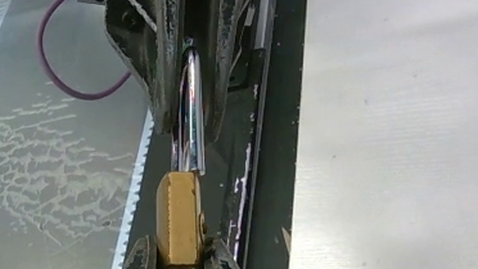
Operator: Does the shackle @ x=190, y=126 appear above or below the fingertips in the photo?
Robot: above
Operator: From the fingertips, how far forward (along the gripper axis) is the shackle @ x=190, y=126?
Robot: 30 millimetres
